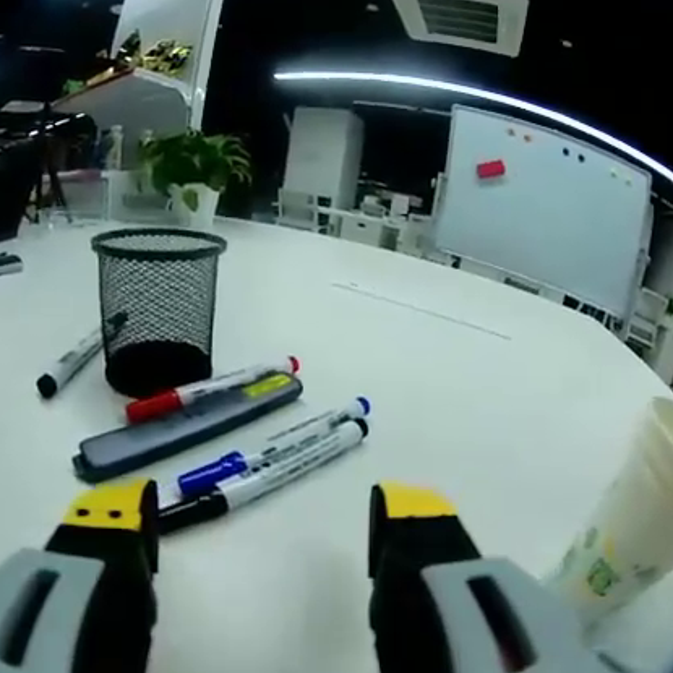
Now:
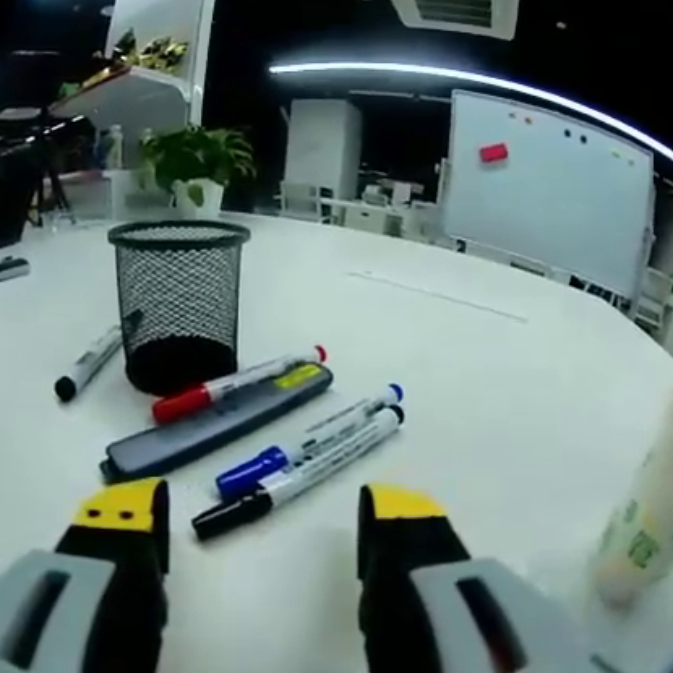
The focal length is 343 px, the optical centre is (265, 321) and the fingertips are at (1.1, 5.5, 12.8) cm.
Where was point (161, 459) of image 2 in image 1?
[130, 457]
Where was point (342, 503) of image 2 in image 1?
[298, 510]
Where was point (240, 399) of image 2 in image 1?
[208, 405]
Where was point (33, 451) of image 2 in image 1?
[13, 443]
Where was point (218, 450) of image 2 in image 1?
[184, 451]
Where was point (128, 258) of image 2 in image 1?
[109, 265]
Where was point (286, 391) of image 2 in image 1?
[254, 399]
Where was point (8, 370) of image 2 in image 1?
out of view
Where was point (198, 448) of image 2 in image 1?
[166, 448]
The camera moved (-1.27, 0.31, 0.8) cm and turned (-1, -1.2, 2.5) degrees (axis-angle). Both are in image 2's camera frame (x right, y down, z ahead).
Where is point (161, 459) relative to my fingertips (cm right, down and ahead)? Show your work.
Match in image 1: (130, 457)
Lens distortion: too large to triangulate
Estimated depth ≈ 14.3 cm
Right of the camera ≈ -4.8 cm
Down from the camera ≈ 6.4 cm
Offset = (right, down, depth) - fingertips = (-4.8, 6.4, 14.3) - (1.1, 5.5, 12.8) = (-5.9, 0.9, 1.5) cm
Between the fingers? no
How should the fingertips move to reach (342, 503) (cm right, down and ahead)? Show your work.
Match in image 1: (298, 510)
Lens distortion: too large to triangulate
Estimated depth ≈ 13.8 cm
Right of the camera ≈ 3.5 cm
Down from the camera ≈ 8.4 cm
Offset = (right, down, depth) - fingertips = (3.5, 8.4, 13.8) - (1.1, 5.5, 12.8) = (2.4, 2.9, 1.0) cm
Between the fingers? no
